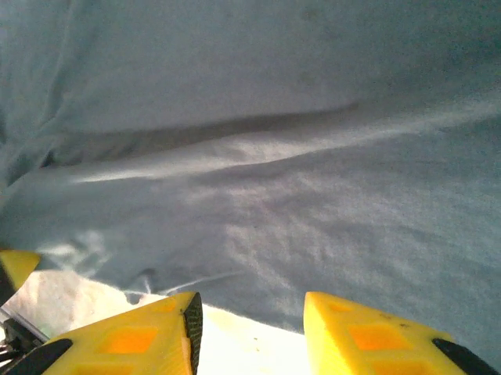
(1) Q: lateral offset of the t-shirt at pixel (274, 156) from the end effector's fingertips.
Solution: To be in line with the t-shirt at pixel (274, 156), the fingertips should slide 1.5 cm to the right.
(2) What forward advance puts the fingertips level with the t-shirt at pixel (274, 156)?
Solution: Measured along the approach axis, the fingertips are short of the t-shirt at pixel (274, 156) by 11.4 cm.
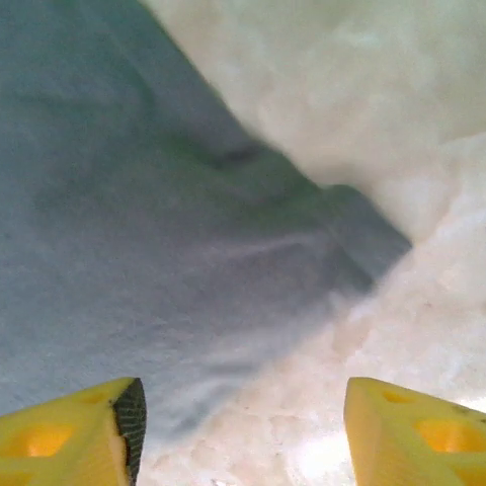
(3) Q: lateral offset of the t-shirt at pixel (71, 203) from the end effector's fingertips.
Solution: To be in line with the t-shirt at pixel (71, 203), the fingertips should slide 10.5 cm to the left.
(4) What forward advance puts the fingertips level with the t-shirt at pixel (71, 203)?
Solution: Measured along the approach axis, the fingertips are short of the t-shirt at pixel (71, 203) by 16.3 cm.
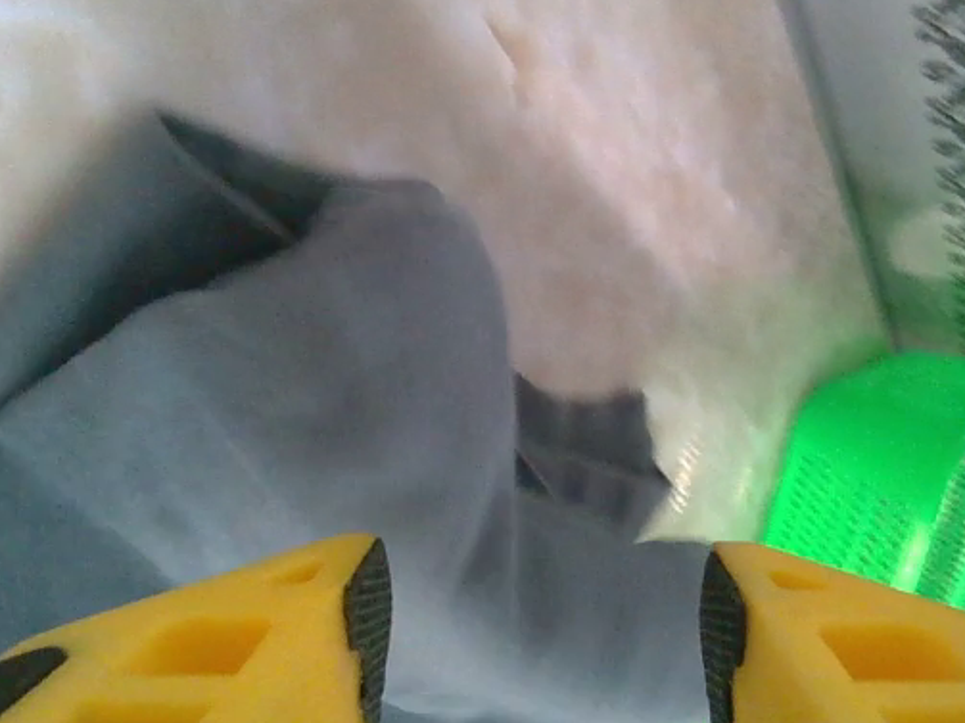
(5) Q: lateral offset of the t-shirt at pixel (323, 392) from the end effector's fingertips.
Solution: To be in line with the t-shirt at pixel (323, 392), the fingertips should slide 5.0 cm to the left.
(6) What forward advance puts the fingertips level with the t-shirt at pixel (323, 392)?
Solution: Measured along the approach axis, the fingertips are short of the t-shirt at pixel (323, 392) by 7.3 cm.
